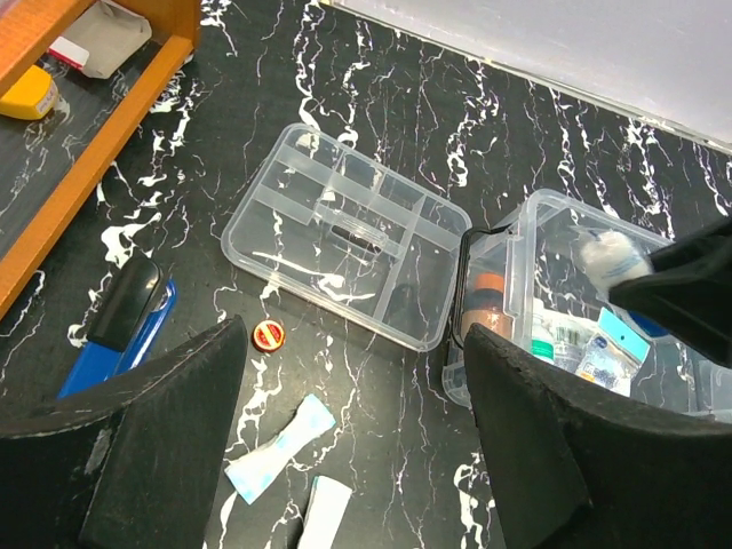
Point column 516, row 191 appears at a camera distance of 517 millimetres.
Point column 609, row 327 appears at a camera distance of 413 millimetres.
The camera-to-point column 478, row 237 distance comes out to 443 millimetres.
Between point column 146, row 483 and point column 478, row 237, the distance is 401 millimetres.
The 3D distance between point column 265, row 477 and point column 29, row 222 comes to 263 millimetres.
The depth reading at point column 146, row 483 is 83 millimetres.
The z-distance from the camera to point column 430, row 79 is 534 millimetres.
